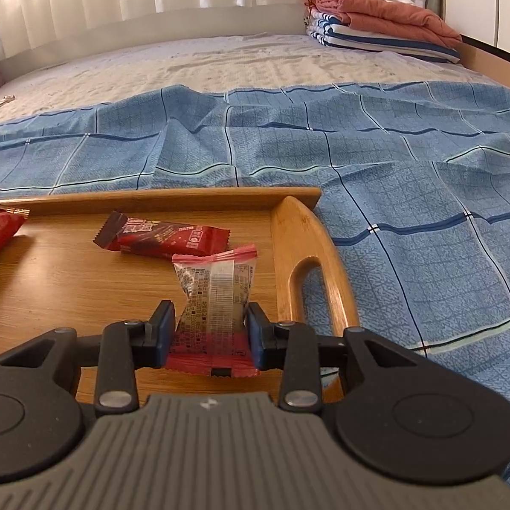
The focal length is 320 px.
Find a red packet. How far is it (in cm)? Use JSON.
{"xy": [210, 343], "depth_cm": 12.8}
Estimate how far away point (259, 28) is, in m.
1.174
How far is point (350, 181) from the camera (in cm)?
27.6
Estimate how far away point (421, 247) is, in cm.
20.9
